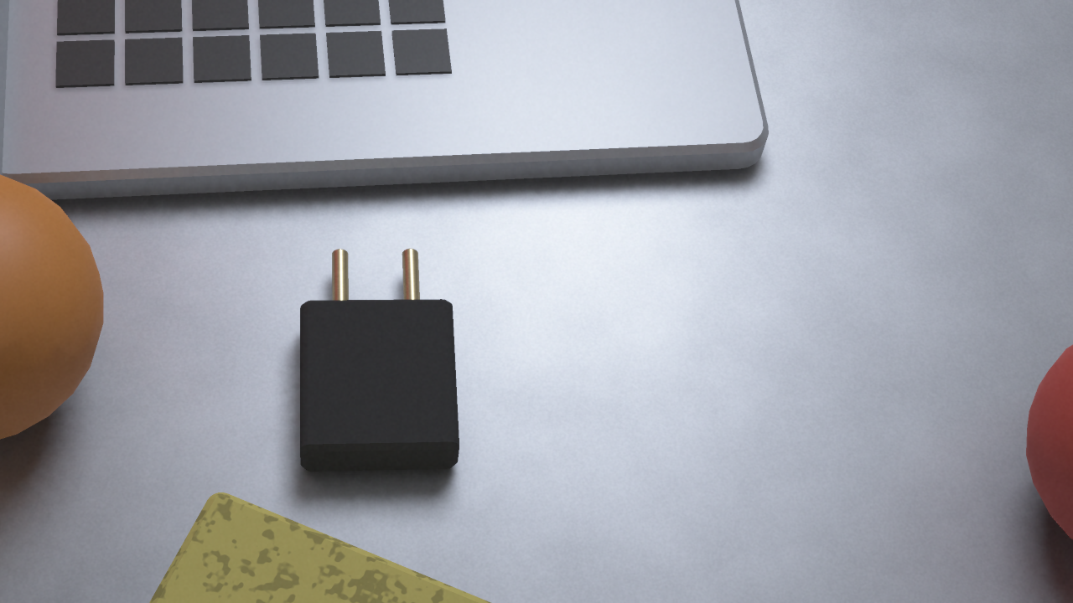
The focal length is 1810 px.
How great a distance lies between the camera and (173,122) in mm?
502

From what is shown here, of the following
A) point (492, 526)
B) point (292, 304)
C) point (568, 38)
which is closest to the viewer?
point (492, 526)

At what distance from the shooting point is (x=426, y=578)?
16.05 inches

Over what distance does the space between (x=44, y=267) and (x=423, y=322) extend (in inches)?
3.94

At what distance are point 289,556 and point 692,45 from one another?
0.690 feet

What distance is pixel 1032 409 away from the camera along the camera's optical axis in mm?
457

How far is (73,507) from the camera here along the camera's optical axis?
45.1 cm

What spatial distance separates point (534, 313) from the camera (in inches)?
19.41

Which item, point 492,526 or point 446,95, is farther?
point 446,95

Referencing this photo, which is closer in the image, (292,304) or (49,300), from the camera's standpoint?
(49,300)

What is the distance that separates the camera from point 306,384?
18.10 inches

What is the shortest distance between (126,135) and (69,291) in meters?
0.082

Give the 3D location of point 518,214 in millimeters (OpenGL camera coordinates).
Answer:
(-5, 25, -510)

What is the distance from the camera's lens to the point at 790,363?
49.2 centimetres

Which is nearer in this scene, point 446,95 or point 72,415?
point 72,415

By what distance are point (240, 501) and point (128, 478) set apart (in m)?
0.055

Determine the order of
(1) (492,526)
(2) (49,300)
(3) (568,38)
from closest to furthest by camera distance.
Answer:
(2) (49,300)
(1) (492,526)
(3) (568,38)

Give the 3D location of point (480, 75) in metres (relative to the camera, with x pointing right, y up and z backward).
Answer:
(-0.016, 0.065, -0.520)

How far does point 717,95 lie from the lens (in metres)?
0.524

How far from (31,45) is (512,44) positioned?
0.450ft

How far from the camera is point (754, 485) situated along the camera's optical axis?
47.1cm

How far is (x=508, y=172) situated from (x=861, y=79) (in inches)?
4.60

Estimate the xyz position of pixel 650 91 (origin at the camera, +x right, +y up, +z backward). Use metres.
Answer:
(0.033, 0.061, -0.523)
